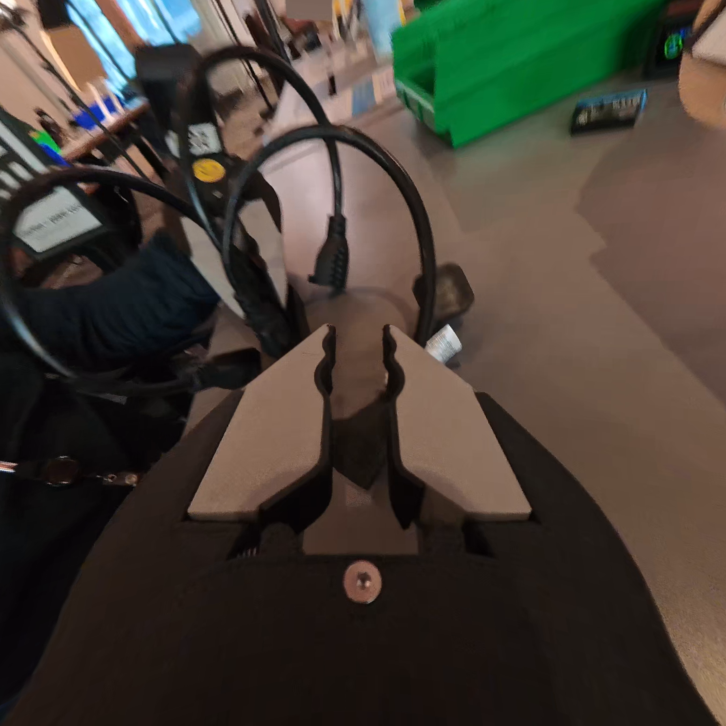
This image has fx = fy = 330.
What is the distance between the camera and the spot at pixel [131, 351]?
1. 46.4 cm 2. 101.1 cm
1

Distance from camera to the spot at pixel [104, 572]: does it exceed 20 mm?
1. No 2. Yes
2

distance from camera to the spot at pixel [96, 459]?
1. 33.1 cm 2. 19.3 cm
1

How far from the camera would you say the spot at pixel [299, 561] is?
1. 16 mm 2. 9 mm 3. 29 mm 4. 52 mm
4

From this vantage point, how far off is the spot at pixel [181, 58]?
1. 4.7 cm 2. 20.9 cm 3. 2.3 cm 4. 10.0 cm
2

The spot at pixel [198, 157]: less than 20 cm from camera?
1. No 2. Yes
1

